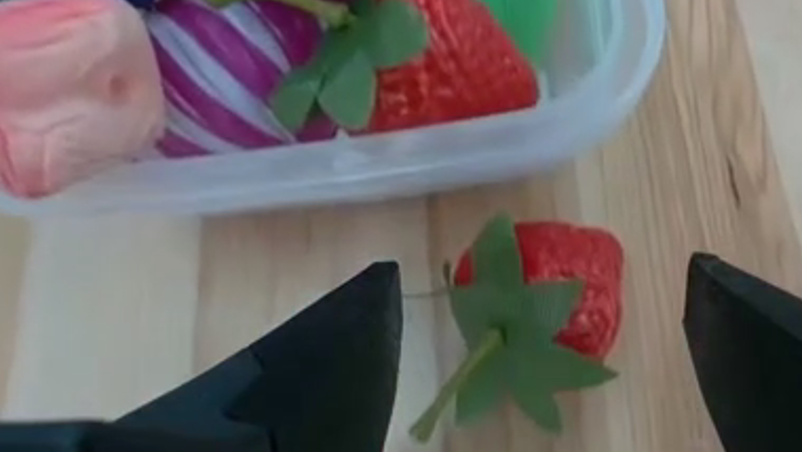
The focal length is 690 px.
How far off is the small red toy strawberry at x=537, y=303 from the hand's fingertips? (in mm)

About 16 mm

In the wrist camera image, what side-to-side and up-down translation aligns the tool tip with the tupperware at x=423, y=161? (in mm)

Left by 18 mm; up by 22 mm

